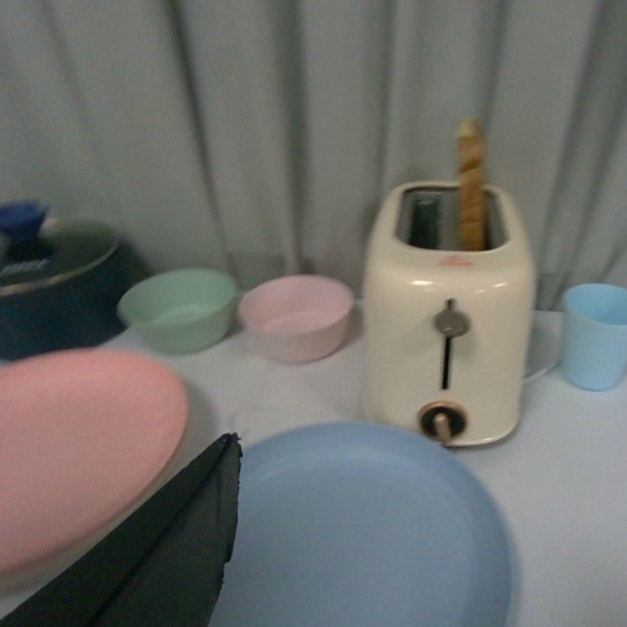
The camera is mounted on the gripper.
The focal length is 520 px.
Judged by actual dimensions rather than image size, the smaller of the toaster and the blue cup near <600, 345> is the blue cup.
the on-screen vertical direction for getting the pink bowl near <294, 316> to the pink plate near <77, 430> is down
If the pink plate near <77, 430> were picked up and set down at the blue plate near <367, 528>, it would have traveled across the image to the right.
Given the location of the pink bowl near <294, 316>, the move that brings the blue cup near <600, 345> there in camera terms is 12 inches to the left, 1 inch up and 5 inches forward.
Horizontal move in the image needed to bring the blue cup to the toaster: left.
